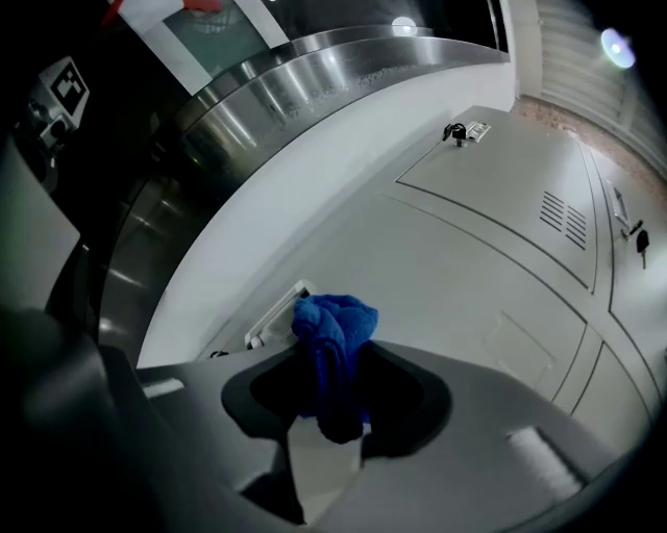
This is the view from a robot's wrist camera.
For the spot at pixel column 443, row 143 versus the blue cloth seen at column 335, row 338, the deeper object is the spot at pixel column 443, row 143.
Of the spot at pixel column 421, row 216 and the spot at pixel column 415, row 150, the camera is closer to the spot at pixel column 421, row 216.
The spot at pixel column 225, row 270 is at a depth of 0.207m.
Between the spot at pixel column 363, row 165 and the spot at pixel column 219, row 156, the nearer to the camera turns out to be the spot at pixel column 219, row 156.
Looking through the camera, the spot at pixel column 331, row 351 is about 0.079m away.
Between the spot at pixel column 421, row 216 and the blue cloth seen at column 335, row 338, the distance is 0.146m.
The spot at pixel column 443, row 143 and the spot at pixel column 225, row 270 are 0.404m apart.
